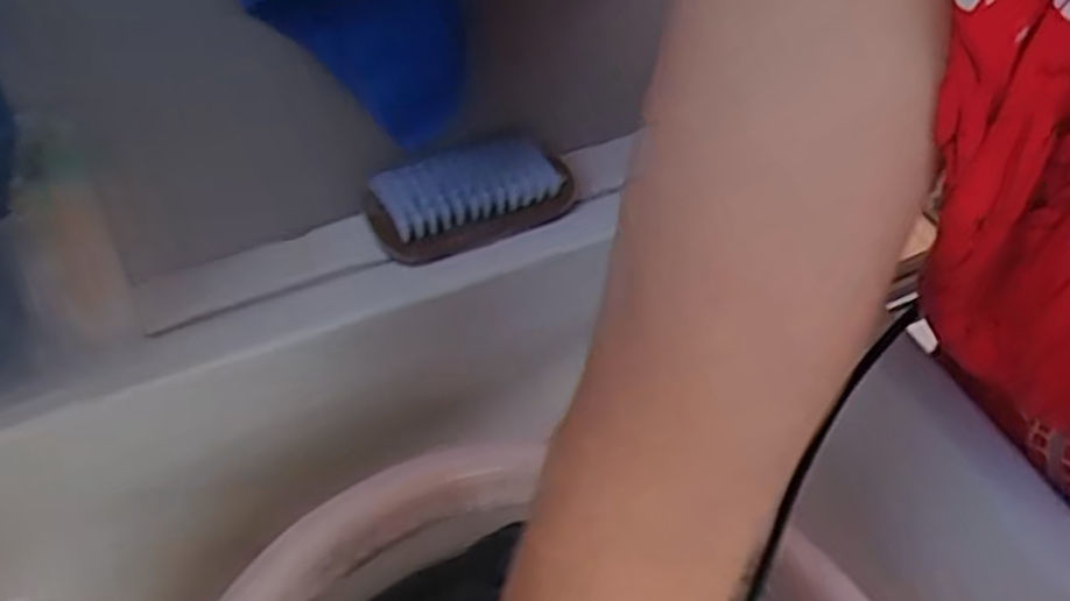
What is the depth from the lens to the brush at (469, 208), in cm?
54.3
